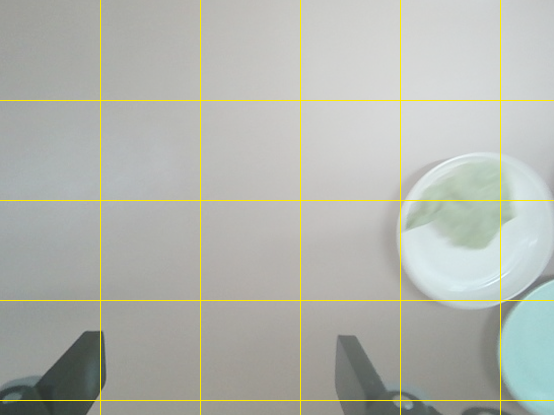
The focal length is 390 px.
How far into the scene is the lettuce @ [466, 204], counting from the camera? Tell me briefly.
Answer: 501 millimeters from the camera.
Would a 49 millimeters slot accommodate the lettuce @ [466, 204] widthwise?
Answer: no
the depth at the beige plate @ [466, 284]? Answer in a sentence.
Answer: The camera is 516 millimeters from the beige plate @ [466, 284].
